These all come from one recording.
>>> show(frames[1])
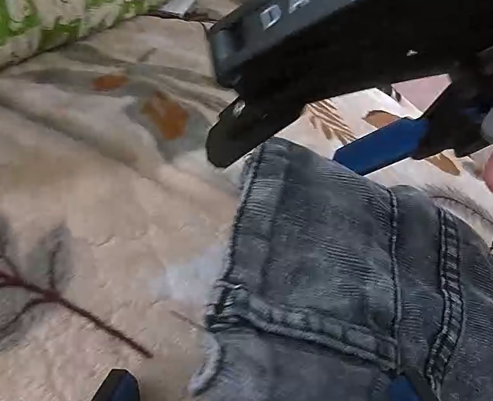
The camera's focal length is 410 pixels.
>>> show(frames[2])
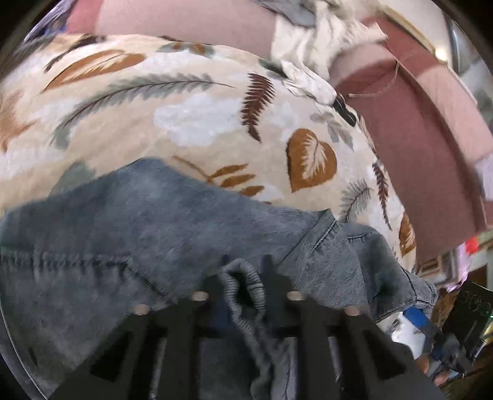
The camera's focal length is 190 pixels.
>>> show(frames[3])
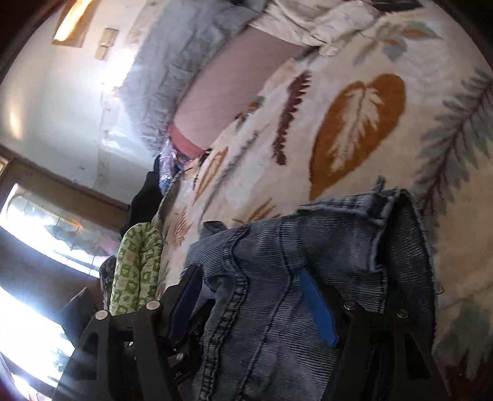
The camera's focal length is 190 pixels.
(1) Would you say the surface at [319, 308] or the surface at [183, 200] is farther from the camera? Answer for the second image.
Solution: The surface at [183, 200], by depth.
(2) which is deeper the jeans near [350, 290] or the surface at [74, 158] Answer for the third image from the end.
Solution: I'd go with the surface at [74, 158].
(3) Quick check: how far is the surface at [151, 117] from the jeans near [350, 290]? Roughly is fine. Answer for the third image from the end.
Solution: About 0.15 meters, straight-line.
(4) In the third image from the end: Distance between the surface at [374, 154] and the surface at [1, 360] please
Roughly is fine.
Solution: approx 0.18 meters
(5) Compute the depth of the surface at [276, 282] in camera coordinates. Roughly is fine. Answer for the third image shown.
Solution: 0.14 meters from the camera.
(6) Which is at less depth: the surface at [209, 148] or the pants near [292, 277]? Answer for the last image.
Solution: The pants near [292, 277] is closer to the camera.
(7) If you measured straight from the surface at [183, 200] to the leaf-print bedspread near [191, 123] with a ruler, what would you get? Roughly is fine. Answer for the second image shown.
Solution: It's about 0.11 meters.
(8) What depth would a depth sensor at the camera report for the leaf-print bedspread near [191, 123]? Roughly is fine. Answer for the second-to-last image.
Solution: 0.19 meters.
